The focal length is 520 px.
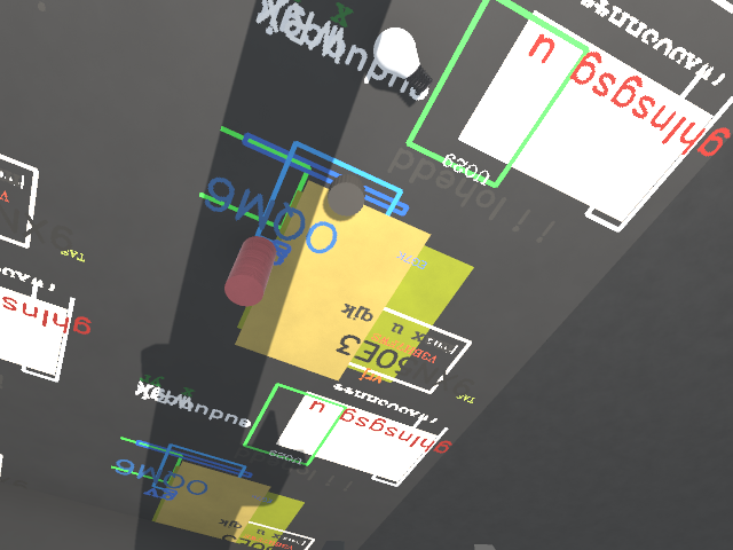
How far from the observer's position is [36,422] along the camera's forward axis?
0.574 meters

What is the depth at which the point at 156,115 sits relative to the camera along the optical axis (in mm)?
378

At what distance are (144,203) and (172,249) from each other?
4.5 centimetres

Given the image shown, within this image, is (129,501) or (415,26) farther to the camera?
(129,501)

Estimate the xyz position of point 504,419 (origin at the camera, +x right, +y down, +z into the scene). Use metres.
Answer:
(0.442, 0.462, 1.647)

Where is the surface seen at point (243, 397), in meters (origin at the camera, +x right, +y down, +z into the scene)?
(-0.128, 0.127, 0.543)

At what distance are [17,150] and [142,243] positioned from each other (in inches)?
4.34

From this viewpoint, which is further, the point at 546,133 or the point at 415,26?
the point at 546,133

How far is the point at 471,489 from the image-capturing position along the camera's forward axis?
6.110ft

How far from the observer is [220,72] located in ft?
1.180

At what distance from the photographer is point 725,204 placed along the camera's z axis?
3.955 feet

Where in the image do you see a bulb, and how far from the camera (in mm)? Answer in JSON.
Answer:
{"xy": [401, 57], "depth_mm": 325}

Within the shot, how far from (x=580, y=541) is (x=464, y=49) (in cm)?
221.8

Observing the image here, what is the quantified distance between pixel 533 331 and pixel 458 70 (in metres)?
0.250

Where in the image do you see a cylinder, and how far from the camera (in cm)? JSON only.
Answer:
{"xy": [251, 272], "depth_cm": 39.1}

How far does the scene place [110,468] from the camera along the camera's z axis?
0.618 meters

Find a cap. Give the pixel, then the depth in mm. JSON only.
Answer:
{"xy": [346, 195], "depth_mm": 393}

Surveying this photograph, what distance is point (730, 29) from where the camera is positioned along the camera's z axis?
335mm

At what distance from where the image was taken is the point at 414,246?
0.434 metres
